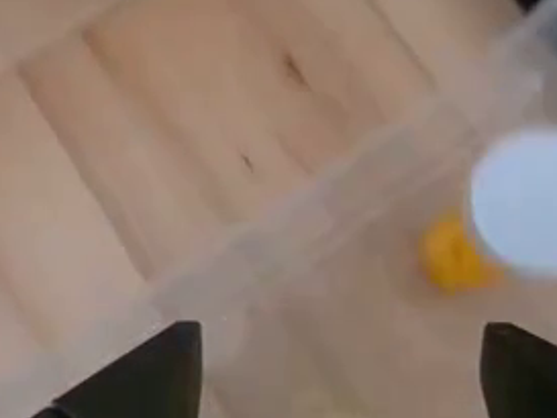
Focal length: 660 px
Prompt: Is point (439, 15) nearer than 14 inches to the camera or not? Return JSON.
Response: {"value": true}

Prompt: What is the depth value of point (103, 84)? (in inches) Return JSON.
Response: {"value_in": 7.4}

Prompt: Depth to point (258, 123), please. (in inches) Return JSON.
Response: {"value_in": 7.3}

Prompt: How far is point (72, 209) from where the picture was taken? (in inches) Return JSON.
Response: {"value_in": 7.2}

